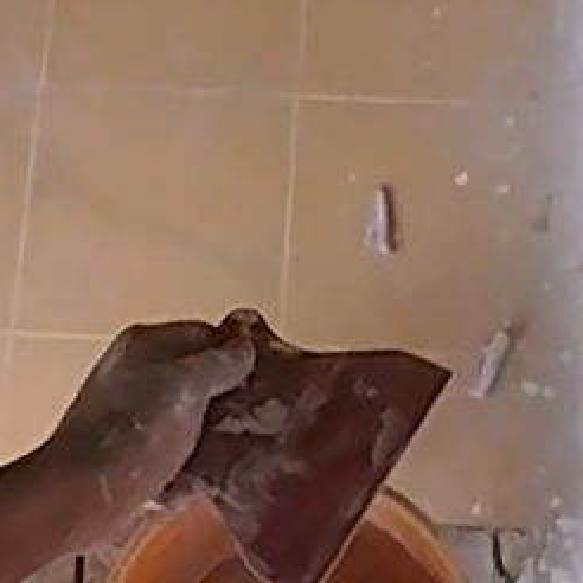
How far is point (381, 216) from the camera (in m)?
1.94
